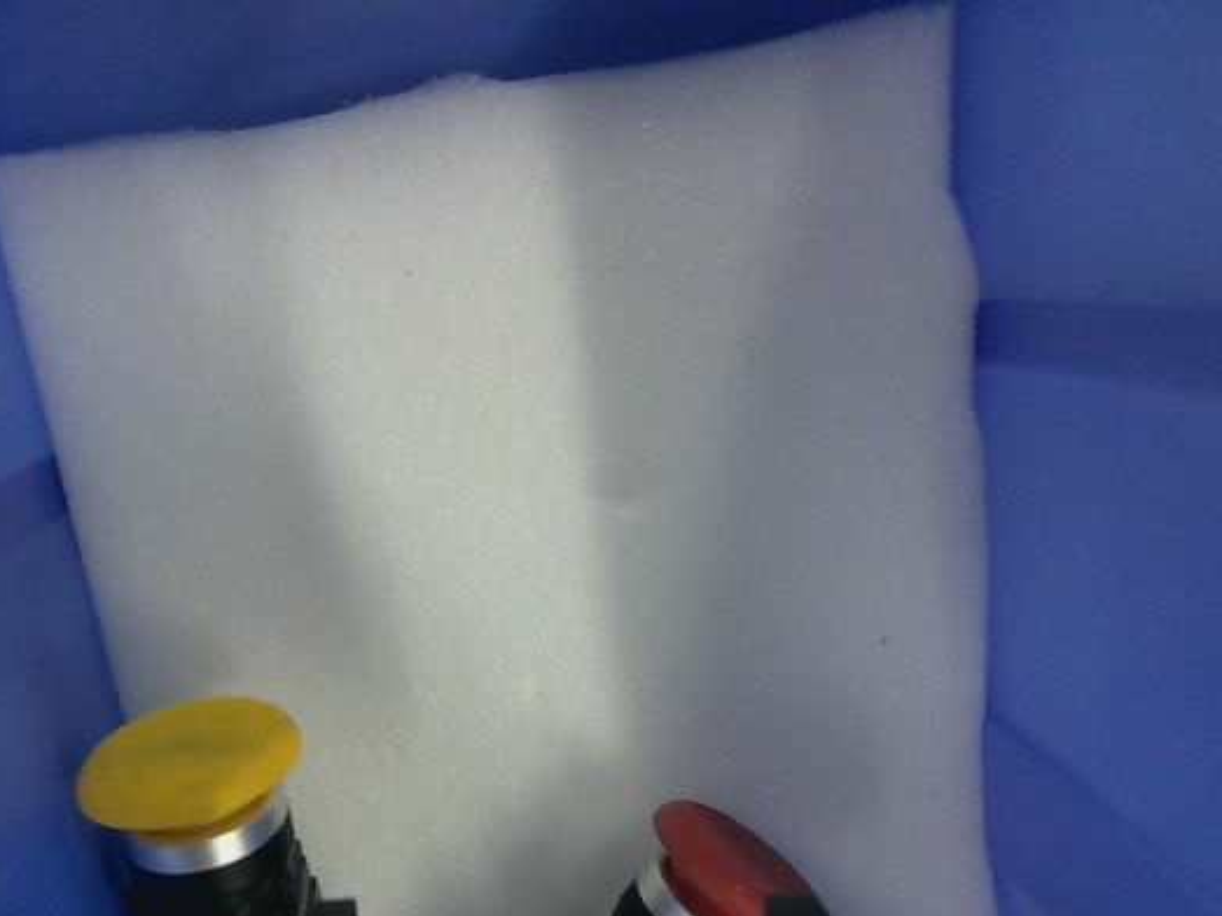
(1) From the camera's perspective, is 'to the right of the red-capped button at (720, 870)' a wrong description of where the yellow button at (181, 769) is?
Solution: Yes
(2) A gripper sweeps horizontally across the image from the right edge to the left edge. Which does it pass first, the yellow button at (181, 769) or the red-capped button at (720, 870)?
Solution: The red-capped button
